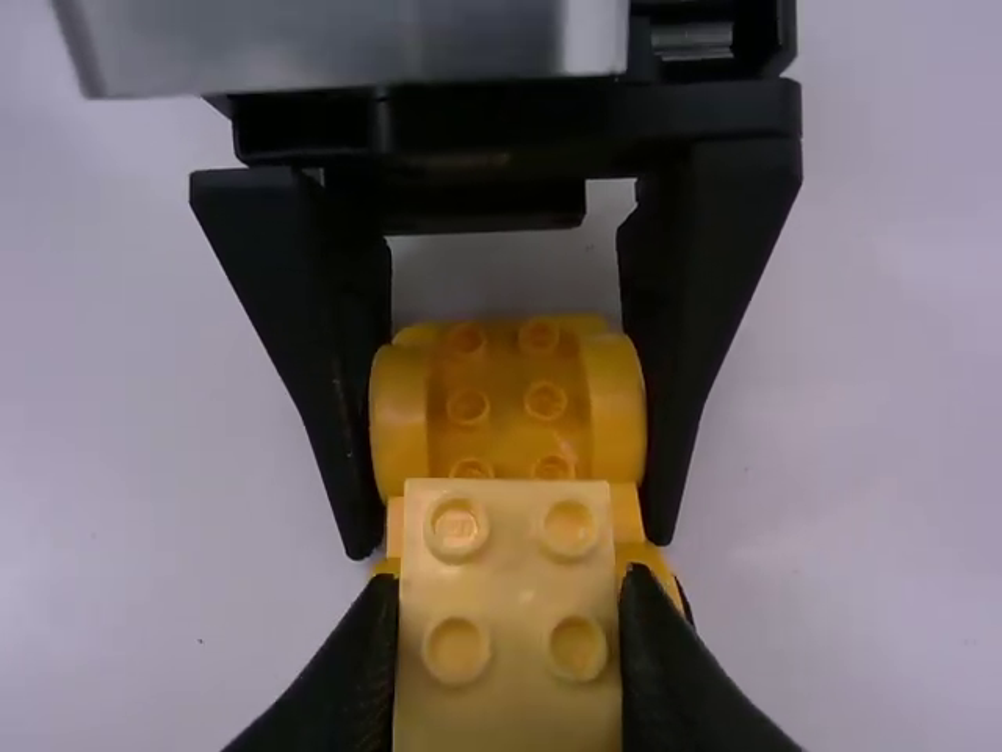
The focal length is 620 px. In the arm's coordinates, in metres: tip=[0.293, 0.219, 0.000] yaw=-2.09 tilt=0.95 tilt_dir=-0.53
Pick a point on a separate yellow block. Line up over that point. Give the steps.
Separate yellow block: pixel (509, 625)
Where the gripper would land: (507, 608)
Error right in the picture ≈ 0.000 m
Error up in the picture ≈ -0.004 m
Picture right, in the arm's axes = (cos(yaw), sin(yaw)) = (cos(-2.09), sin(-2.09)) = (-0.496, -0.868)
Picture up, in the arm's axes = (-sin(yaw), cos(yaw)) = (0.868, -0.496)
Move = error right × picture right + error up × picture up = 0.000 × (-0.496, -0.868) + (-0.004) × (0.868, -0.496) = (-0.003, 0.002) m
New position = tip + move = (0.293, 0.219) + (-0.003, 0.002) = (0.290, 0.221) m
Length of the move = √((-0.003)² + 0.002²) = 0.004 m
Already lined up (within 0.02 m)? 0.004 < 0.02, so yes
